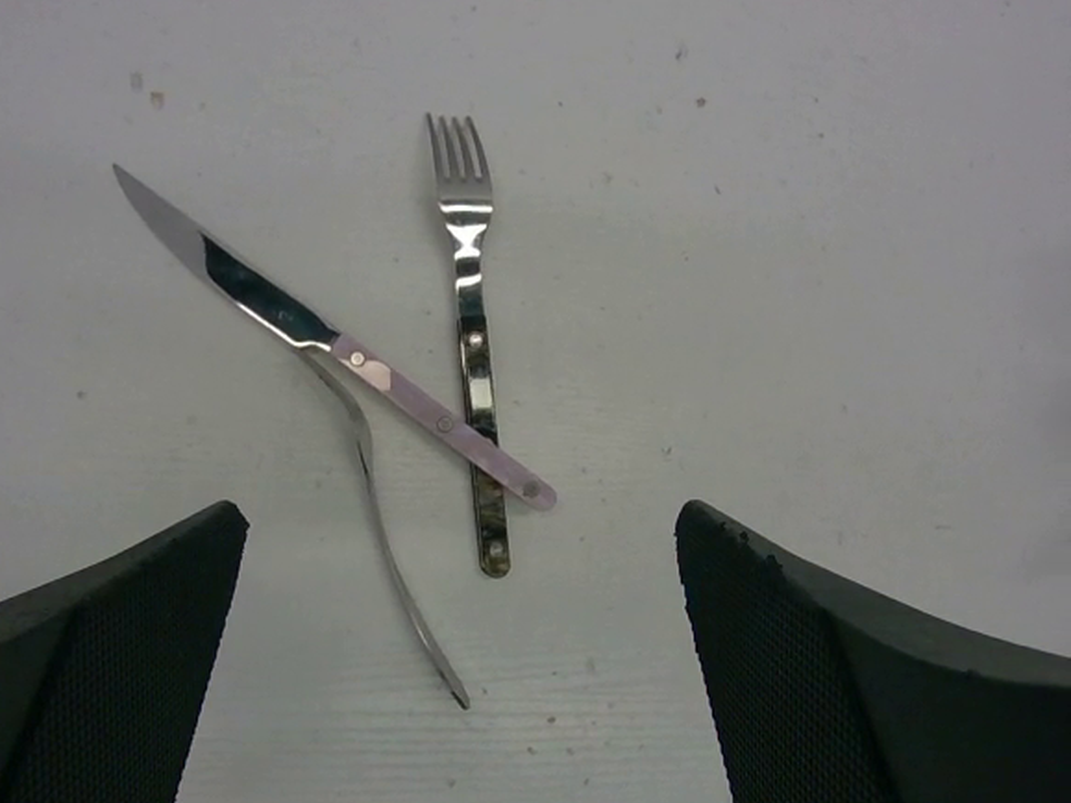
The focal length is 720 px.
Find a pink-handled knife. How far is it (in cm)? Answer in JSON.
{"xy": [209, 259], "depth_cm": 30.5}
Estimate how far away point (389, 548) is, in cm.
30.6
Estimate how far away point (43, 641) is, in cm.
8.6
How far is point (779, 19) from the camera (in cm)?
38.5
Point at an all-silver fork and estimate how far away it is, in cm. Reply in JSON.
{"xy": [461, 161], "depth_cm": 32.1}
